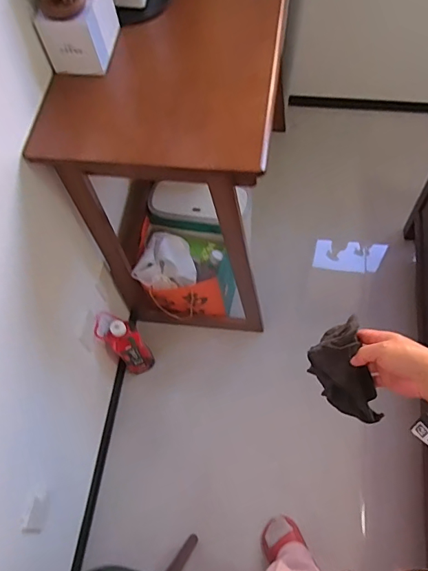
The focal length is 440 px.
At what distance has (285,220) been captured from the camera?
7.062 feet

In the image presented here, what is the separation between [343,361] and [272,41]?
0.71m

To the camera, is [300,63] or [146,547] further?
[300,63]

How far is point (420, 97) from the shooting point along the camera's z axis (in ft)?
5.91

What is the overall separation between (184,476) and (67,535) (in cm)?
39.0

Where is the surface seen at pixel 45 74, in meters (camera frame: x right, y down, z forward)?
(-0.314, -0.387, 0.925)

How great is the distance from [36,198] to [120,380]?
62.8 cm

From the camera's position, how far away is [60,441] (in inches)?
40.74

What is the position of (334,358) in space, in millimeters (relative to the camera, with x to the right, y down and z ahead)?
(149, 91, 515)

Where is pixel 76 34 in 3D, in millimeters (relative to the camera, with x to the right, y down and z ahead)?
(-242, -440, 887)

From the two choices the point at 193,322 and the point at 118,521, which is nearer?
the point at 118,521

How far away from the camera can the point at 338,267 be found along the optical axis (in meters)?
2.79

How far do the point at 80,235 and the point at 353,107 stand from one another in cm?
135.6

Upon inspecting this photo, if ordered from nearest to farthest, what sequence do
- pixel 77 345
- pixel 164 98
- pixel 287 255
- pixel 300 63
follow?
pixel 164 98, pixel 77 345, pixel 300 63, pixel 287 255

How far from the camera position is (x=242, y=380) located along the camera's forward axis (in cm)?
143.4

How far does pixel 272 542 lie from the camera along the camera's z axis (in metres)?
1.06

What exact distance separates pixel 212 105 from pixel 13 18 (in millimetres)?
358

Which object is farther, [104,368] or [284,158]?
[284,158]

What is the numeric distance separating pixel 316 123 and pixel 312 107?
0.07 metres

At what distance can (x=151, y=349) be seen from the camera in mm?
1404

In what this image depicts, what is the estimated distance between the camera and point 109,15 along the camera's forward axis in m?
0.96

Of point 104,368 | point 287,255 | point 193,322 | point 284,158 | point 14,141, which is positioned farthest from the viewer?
point 287,255

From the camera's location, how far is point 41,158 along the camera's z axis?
0.89 meters
